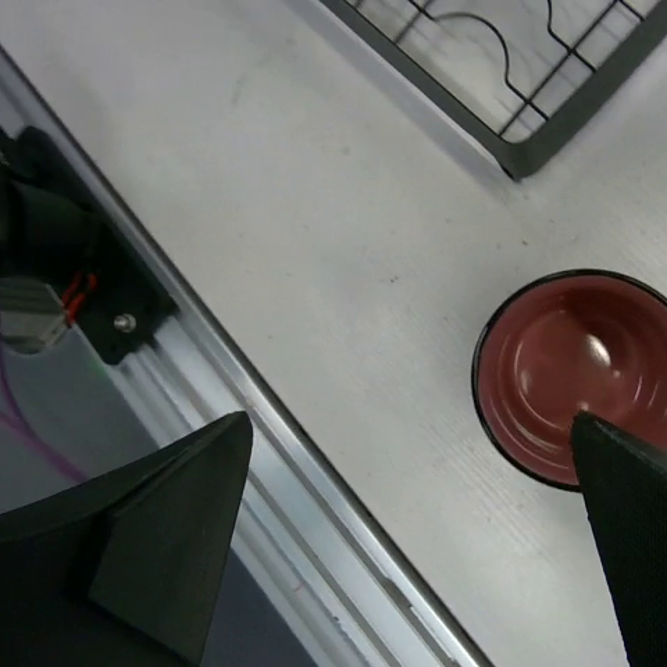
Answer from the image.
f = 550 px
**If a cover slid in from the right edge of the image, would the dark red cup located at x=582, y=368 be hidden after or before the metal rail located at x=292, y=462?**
before

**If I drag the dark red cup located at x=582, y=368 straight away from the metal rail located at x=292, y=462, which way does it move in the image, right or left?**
right

